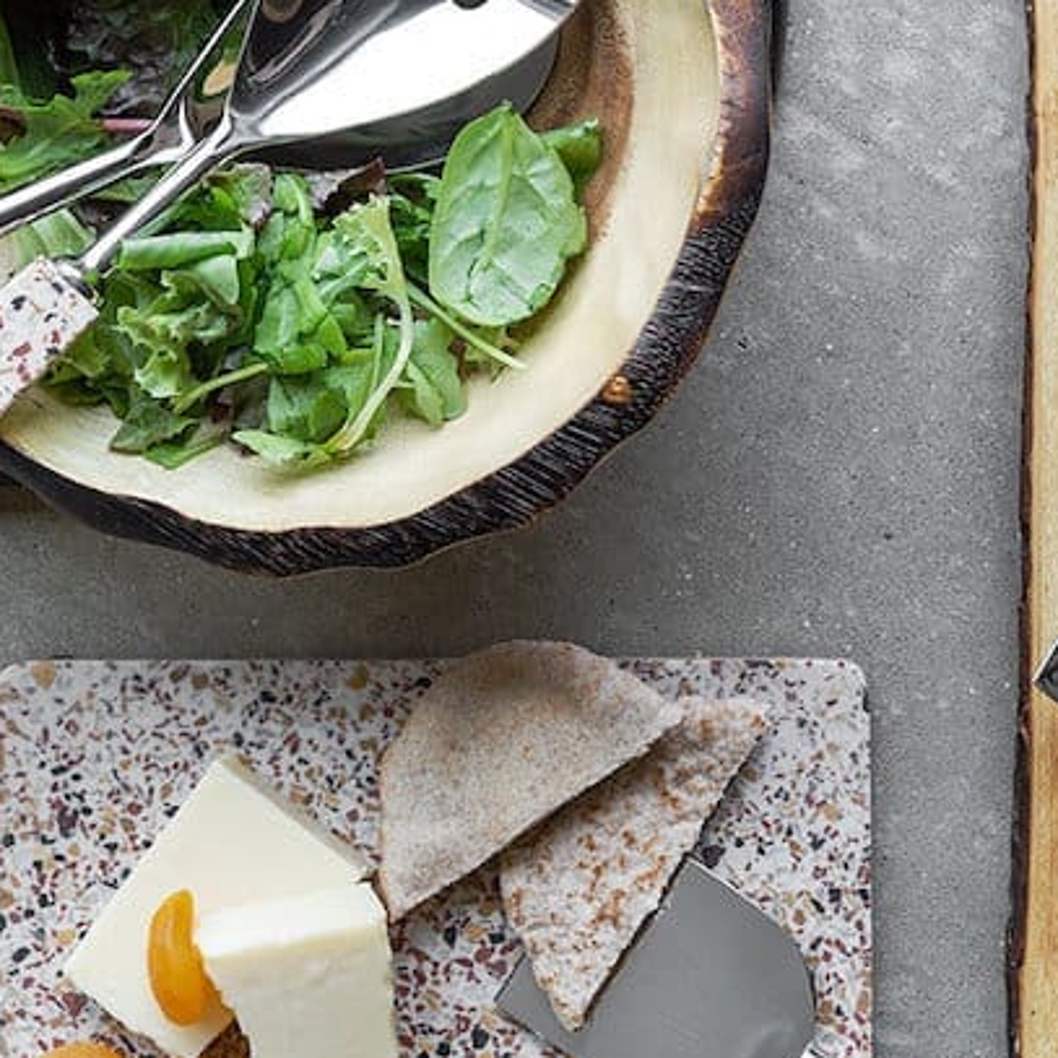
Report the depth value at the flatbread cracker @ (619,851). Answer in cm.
89.8
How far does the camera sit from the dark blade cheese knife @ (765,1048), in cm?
89.8
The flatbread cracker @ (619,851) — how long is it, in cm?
9.5
